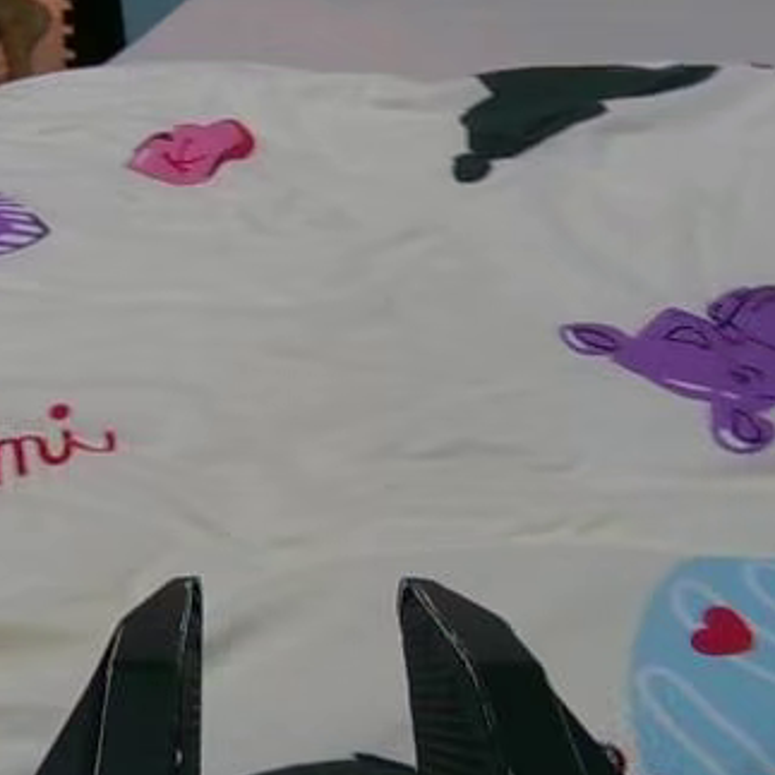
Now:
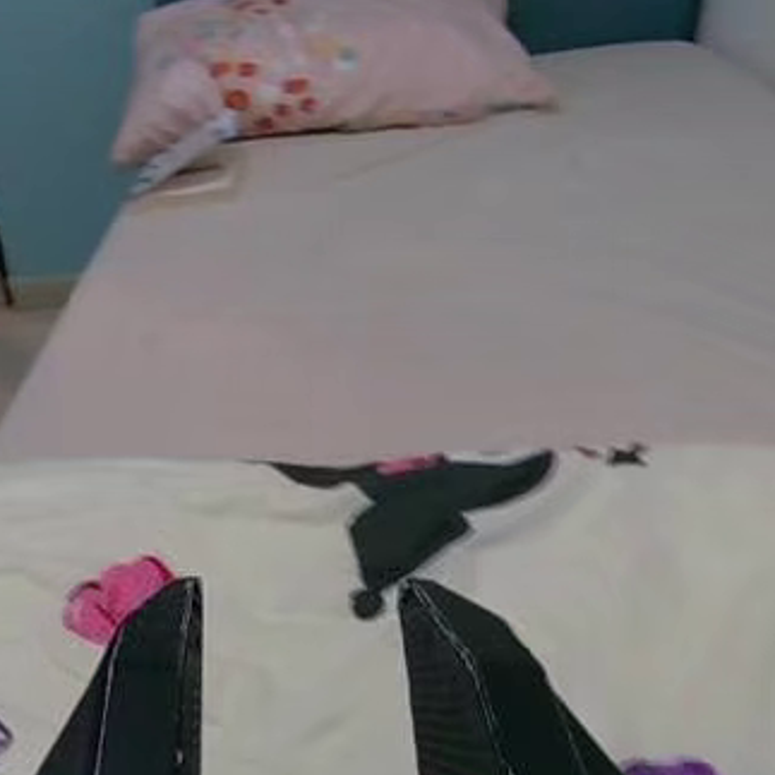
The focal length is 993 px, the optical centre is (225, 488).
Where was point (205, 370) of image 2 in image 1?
[320, 46]
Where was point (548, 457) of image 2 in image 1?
[711, 68]
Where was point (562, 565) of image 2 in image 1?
[712, 145]
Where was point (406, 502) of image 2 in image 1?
[532, 92]
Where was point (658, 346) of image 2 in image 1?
out of view
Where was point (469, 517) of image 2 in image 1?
[607, 103]
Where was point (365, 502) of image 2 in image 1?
[483, 94]
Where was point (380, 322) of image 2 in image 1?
[523, 21]
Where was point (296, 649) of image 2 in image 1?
[382, 190]
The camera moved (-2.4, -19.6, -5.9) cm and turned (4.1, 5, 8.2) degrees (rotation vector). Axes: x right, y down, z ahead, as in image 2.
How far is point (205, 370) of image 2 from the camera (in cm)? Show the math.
In image 1: (320, 46)
Lens distortion: small
With the camera's turn undone = (320, 46) rotated by (-4.1, -5, -8.2) degrees = (175, 127)
Parallax in y = 127 - 370 = -243 px
Pixels from centre = 127 - 488 = -361 px
Depth = (focal length * move down - pixels from centre * move ahead) / parallax = (993 * (-19.6) - (-361) * (-5.9)) / (-243) = (-19462.8 - 2129.9) / (-243) = -21592.7 / (-243) = 88.9 cm
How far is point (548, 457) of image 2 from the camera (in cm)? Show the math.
In image 1: (711, 68)
Lens distortion: small
With the camera's turn undone = (711, 68) rotated by (-4.1, -5, -8.2) degrees = (541, 108)
Parallax in y = 108 - 457 = -349 px
Pixels from centre = 108 - 488 = -380 px
Depth = (focal length * move down - pixels from centre * move ahead) / parallax = (993 * (-19.6) - (-380) * (-5.9)) / (-349) = (-19462.8 - 2242) / (-349) = -21704.8 / (-349) = 62.2 cm
